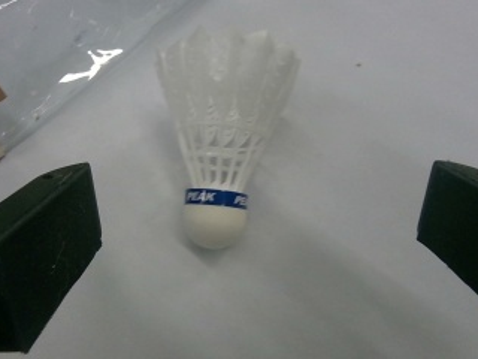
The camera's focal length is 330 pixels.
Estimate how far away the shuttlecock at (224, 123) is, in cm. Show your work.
Real span ≈ 8.9 cm
Opposite edges: (219, 248), (229, 33)
Span in pixels = √((229 − 219)² + (248 − 33)²) = 215 px
Distance = focal length × real span / span in pixels = 330 × 8.9 / 215 = 13.7 cm
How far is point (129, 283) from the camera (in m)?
0.140
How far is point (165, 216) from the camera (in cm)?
15.1
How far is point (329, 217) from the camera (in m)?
0.144
